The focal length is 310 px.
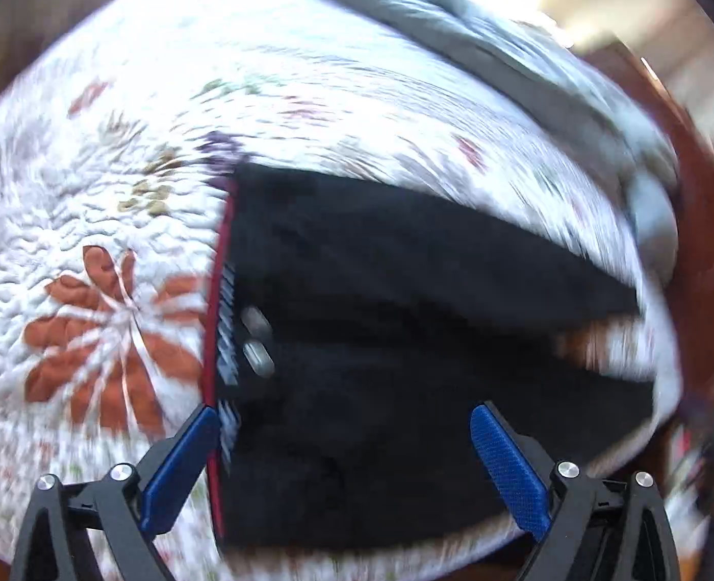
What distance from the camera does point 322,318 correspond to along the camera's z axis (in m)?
0.238

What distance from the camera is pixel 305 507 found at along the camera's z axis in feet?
0.583

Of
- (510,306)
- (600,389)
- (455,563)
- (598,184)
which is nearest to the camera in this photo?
(455,563)

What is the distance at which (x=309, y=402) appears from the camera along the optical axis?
211 millimetres

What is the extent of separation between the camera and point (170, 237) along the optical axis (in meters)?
0.212

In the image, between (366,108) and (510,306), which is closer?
(510,306)

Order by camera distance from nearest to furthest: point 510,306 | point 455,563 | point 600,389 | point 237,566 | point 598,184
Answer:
point 237,566, point 455,563, point 510,306, point 600,389, point 598,184

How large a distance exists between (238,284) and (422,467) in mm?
207

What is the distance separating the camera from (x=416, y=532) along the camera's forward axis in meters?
0.198

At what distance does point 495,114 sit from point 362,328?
643 millimetres

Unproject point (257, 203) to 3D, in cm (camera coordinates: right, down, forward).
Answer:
(-8.5, -7.7, 25.6)

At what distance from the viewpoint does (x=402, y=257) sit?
0.291 meters

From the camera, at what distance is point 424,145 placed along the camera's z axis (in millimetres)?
401

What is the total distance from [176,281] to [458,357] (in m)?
0.249

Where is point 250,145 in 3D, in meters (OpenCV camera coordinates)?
(-0.107, -0.149, 0.282)

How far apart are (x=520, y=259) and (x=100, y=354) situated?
462 mm

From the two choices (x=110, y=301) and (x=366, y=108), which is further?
(x=366, y=108)

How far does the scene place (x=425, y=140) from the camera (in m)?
0.410

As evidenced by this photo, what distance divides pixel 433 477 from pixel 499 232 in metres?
0.306

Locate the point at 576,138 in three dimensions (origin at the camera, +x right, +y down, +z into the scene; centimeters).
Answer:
(64.3, -45.9, 66.7)

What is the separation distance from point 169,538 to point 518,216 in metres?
0.555

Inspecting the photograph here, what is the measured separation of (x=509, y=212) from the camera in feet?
1.372

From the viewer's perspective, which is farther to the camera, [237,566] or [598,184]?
[598,184]
